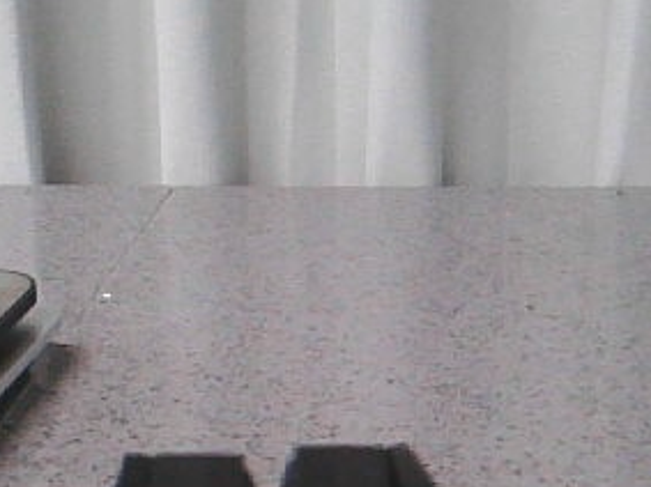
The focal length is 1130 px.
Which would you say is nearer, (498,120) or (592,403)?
(592,403)

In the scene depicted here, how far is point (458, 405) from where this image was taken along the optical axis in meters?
0.426

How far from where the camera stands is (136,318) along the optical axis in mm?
508

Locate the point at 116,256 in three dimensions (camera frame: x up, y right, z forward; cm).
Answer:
(-0.7, -11.1, 59.5)

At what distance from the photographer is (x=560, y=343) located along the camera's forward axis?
484 mm

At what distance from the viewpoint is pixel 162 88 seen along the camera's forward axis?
2.366 feet

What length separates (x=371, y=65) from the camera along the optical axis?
28.12 inches

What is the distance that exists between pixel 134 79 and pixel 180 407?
375mm

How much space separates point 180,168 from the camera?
0.740 metres

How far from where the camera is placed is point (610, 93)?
71.9 centimetres

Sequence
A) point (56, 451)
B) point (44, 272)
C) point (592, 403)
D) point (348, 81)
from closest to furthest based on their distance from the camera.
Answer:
point (56, 451), point (592, 403), point (44, 272), point (348, 81)

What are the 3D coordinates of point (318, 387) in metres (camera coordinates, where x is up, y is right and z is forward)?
(-0.056, -0.003, 0.440)

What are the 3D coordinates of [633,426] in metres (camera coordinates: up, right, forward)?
(-0.064, 0.108, 0.411)

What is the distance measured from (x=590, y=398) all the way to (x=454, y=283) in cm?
13.0

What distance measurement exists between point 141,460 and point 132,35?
25.99 inches

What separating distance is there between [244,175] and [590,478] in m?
0.420

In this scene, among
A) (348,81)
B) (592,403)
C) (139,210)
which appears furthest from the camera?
(348,81)

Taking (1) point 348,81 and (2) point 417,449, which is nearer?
(2) point 417,449

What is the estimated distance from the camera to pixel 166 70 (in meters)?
0.718

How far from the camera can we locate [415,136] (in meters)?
0.729

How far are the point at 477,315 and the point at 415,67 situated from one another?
0.807 ft

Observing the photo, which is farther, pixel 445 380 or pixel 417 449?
pixel 445 380

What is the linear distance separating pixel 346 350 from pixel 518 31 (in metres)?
0.329
